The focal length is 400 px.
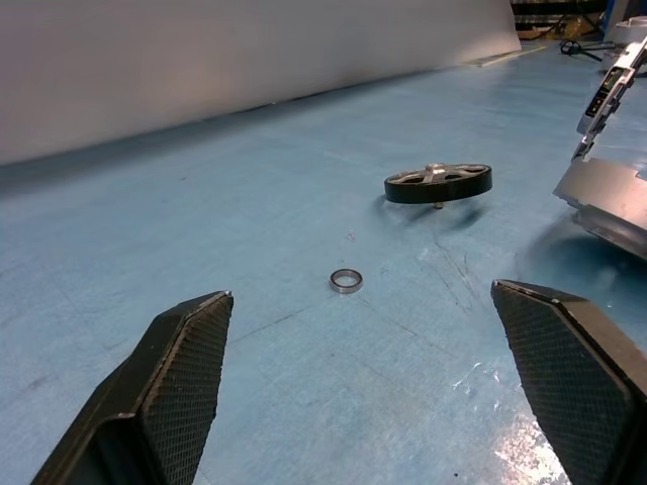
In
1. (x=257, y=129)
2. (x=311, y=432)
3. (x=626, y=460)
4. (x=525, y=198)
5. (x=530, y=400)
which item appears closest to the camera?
(x=626, y=460)

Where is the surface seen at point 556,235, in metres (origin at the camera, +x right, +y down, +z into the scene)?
(0.159, -0.008, 0.270)

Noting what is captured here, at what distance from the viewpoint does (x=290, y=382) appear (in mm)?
180

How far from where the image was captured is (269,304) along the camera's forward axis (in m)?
0.225

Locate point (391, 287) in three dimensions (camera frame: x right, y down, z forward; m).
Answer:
(0.039, 0.023, 0.234)

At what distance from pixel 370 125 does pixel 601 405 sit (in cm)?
47.2

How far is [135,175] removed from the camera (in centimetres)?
39.9

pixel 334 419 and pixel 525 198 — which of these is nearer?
pixel 334 419

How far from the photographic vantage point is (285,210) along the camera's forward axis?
0.318m

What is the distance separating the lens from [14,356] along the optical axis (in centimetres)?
20.1

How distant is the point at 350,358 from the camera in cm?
19.1

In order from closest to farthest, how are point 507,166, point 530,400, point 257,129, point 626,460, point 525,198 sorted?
point 626,460, point 530,400, point 525,198, point 507,166, point 257,129

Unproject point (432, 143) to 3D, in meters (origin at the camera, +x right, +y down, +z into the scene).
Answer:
(0.118, -0.115, 0.436)

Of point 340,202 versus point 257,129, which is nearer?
point 340,202

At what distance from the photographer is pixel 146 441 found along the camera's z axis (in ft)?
0.204

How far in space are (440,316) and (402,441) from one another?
76mm

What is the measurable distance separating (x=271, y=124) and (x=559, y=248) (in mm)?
385

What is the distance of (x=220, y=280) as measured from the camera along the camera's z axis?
246mm

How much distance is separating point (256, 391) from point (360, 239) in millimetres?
135

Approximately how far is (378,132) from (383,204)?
0.617 ft

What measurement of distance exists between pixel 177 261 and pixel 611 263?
0.276 m

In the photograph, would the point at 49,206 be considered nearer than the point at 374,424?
No

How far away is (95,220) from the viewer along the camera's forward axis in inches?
12.58
